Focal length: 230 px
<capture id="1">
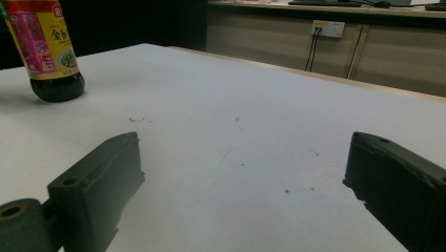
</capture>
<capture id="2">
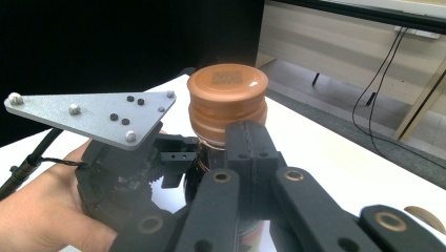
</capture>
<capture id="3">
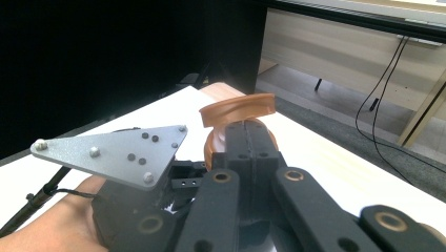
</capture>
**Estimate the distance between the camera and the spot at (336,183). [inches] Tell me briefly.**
About 14.6 inches from the camera.

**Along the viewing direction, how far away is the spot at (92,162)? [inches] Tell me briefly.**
About 4.9 inches.

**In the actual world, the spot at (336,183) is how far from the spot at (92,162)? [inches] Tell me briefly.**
Roughly 14.3 inches.

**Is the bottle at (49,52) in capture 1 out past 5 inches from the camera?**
yes

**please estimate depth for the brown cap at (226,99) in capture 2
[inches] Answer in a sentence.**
It's 3.4 inches away.

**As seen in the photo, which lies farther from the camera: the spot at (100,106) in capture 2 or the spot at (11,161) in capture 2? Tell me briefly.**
Probably the spot at (11,161) in capture 2.

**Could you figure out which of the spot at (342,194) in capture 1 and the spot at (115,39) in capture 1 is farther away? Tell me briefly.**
Farther: the spot at (115,39) in capture 1

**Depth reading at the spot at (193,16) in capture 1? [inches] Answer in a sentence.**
The spot at (193,16) in capture 1 sits about 50.7 inches away.

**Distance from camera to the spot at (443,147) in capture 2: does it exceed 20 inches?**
yes

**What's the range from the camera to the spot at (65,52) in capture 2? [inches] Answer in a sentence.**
I'd say 31.1 inches.

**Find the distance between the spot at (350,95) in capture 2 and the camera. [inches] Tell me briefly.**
64.8 inches from the camera.

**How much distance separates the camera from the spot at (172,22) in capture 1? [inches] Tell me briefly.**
Depth: 47.2 inches.

